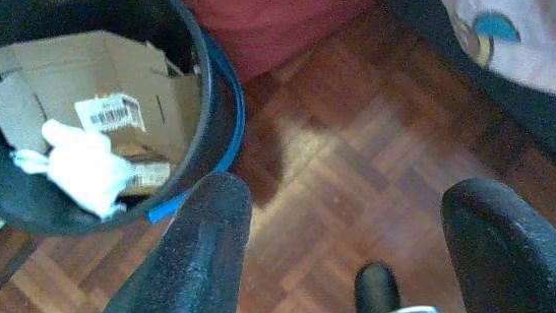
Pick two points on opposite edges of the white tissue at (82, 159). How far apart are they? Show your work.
True size ≈ 8.4 cm
Opposite edges: (63, 190), (99, 133)
Apparent size = sqrt((99 - 63)^2 + (190 - 133)^2) = 67 px
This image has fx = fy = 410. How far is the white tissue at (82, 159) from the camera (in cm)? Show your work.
Distance from the camera = focal length * true size / apparent size = 410 * 8.4 / 67 = 51.4 cm
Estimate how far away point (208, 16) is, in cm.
50.5
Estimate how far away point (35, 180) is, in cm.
50.8
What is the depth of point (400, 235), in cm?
66.5
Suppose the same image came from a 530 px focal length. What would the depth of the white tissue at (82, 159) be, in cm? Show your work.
Distance from the camera = focal length * true size / apparent size = 530 * 8.4 / 67 = 66.4 cm
